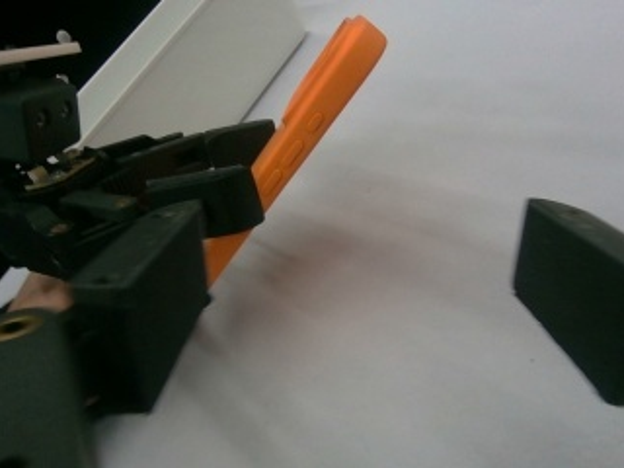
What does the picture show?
A black gripper holds a slim orange object with button-like shapes on its side, above a white surface with a white object behind it.
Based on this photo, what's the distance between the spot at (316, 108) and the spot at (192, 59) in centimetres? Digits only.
24.1
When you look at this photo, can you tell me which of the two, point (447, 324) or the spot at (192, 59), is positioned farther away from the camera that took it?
spot at (192, 59)
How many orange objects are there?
Just one
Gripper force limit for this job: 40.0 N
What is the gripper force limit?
40.0 N
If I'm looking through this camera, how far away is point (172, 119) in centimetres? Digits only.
35.0
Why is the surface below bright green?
The surface isn't green; it is white.
